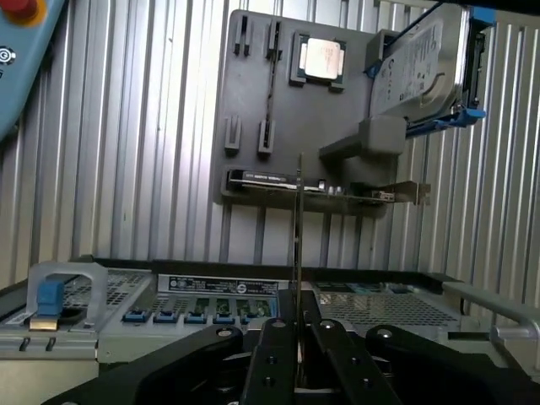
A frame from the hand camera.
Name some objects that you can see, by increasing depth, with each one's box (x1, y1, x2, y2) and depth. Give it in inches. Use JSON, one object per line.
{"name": "gray plastic holder", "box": [25, 262, 108, 327], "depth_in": 9.3}
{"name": "gray plastic holder", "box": [319, 116, 407, 160], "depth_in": 9.8}
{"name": "hard drive", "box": [370, 3, 470, 124], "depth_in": 11.5}
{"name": "gray plastic holder", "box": [364, 30, 399, 78], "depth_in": 14.2}
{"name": "CPU processor", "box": [289, 32, 347, 92], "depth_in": 14.4}

